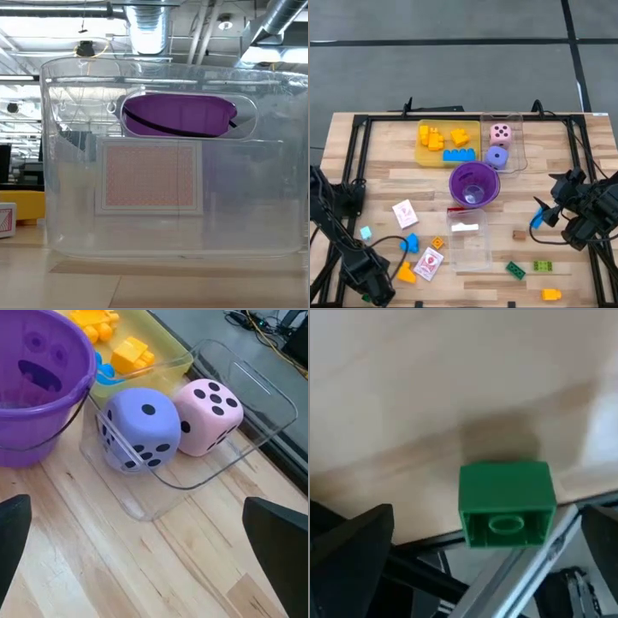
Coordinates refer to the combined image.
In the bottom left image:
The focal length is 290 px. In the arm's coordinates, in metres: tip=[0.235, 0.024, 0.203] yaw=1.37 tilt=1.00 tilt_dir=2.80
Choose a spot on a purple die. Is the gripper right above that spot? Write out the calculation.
Purple die: at (136, 429)
Spot straight below the gripper: (73, 606)
Gap right in the picture ≈ 0.048 m
Gap up in the picture ≈ 0.165 m
Picture right, in the arm's axes = (cos(yaw), sin(yaw)) = (cos(1.37), sin(1.37)) = (0.199, 0.980)
Picture up, in the arm's axes = (-sin(yaw), cos(yaw)) = (-0.980, 0.199)
Move = gap right × picture right + gap up × picture up = 0.048 × (0.199, 0.980) + 0.165 × (-0.980, 0.199) = (-0.152, 0.080) m
Goal = tip + move = (0.235, 0.024) + (-0.152, 0.080) = (0.083, 0.104) m
Distance to move = √((-0.152)² + 0.080²) = 0.172 m
Lined up (within 0.02 m)? 0.172 ≥ 0.02, so no
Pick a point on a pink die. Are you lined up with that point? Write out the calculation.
Pink die: at (210, 416)
Spot straight below the gripper: (73, 606)
Gap right in the picture ≈ 0.147 m
Gap up in the picture ≈ 0.209 m
Picture right, in the arm's axes = (cos(yaw), sin(yaw)) = (cos(1.37), sin(1.37)) = (0.199, 0.980)
Picture up, in the arm's axes = (-sin(yaw), cos(yaw)) = (-0.980, 0.199)
Move = gap right × picture right + gap up × picture up = 0.147 × (0.199, 0.980) + 0.209 × (-0.980, 0.199) = (-0.176, 0.186) m
Goal = tip + move = (0.235, 0.024) + (-0.176, 0.186) = (0.059, 0.210) m
Distance to move = √((-0.176)² + 0.186²) = 0.256 m
Lined up (within 0.02 m)? 0.256 ≥ 0.02, so no
